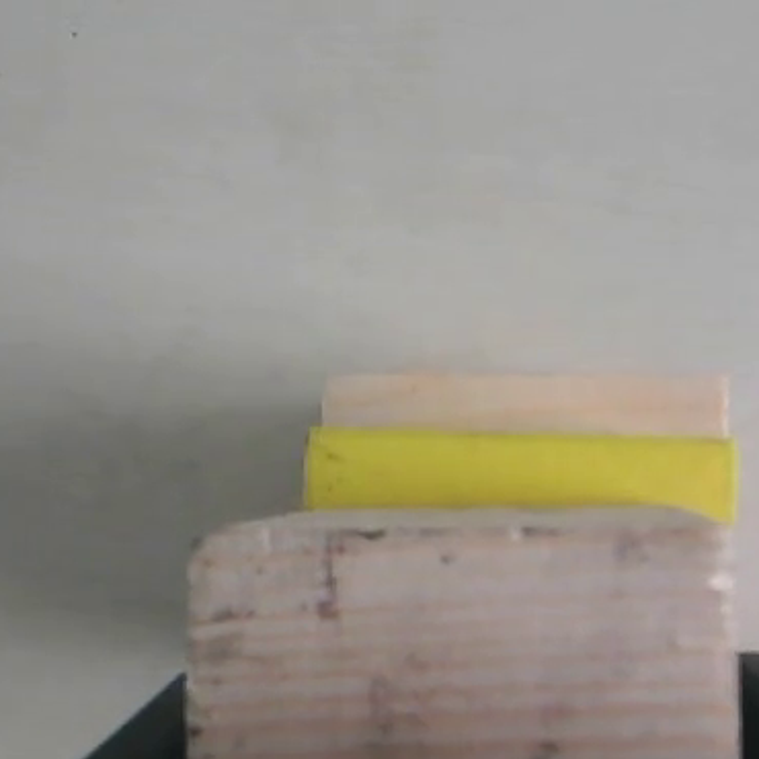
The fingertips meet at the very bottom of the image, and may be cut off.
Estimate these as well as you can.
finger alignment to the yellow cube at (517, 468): Right: 0.01 metres / up: 0.02 metres
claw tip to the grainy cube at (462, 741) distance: 0.03 metres
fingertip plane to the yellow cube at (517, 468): 0.03 metres
